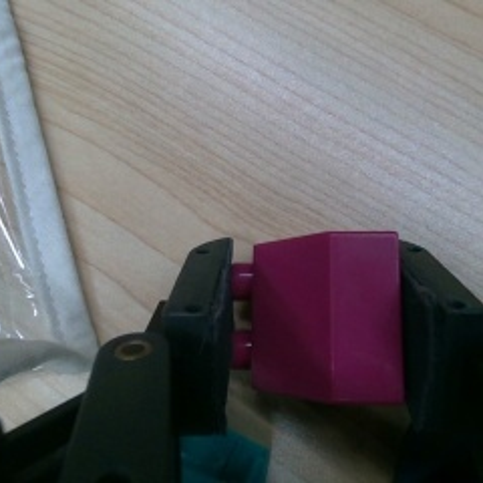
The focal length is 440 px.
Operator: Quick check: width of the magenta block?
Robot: 0.028 m.
